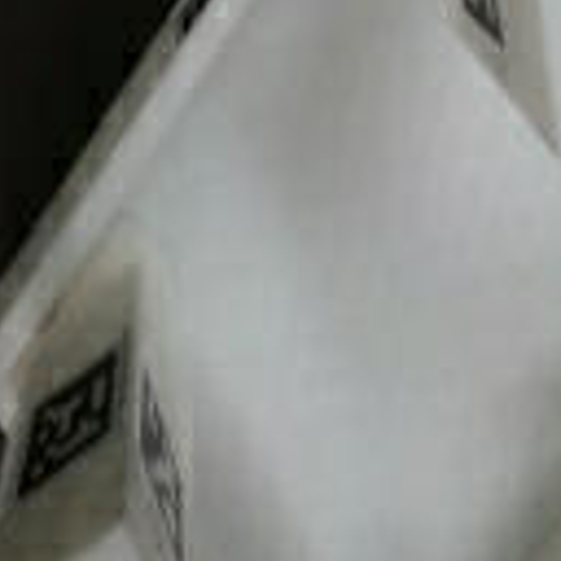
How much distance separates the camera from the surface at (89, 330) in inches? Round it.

6 in

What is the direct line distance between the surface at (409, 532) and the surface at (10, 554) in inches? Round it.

6 in

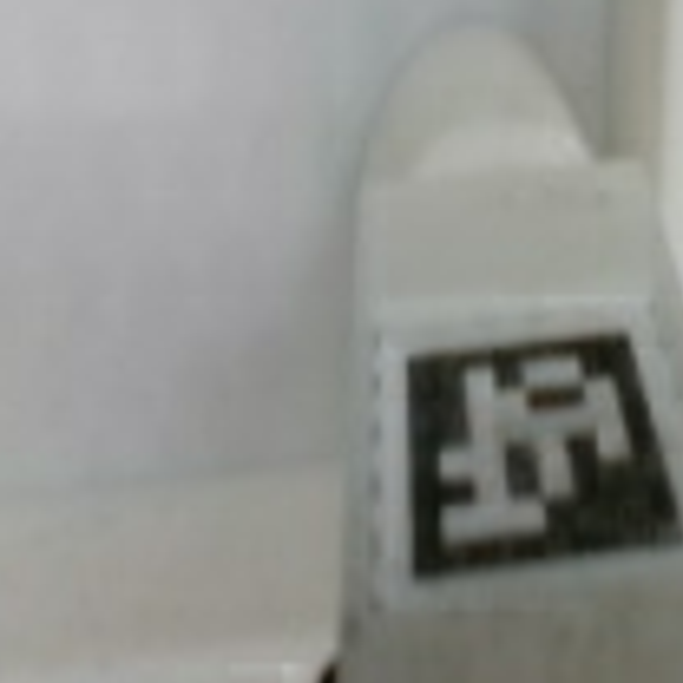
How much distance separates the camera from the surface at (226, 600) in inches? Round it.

5 in

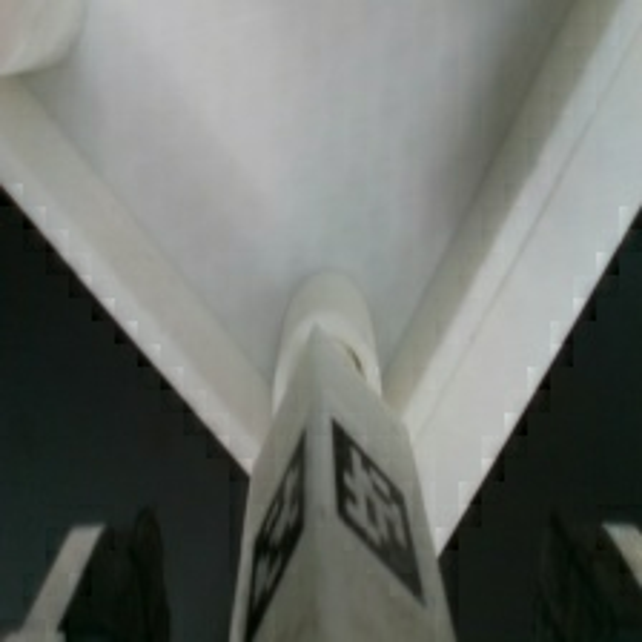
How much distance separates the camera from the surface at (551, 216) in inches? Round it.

5 in

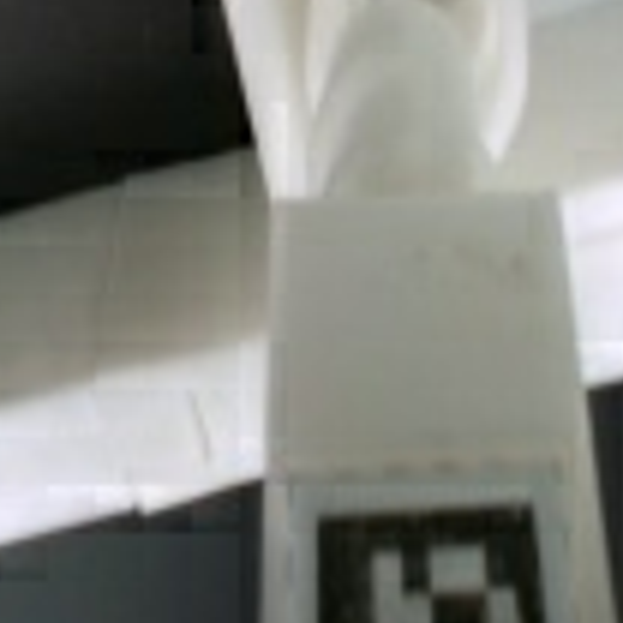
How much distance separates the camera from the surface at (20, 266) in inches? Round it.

7 in

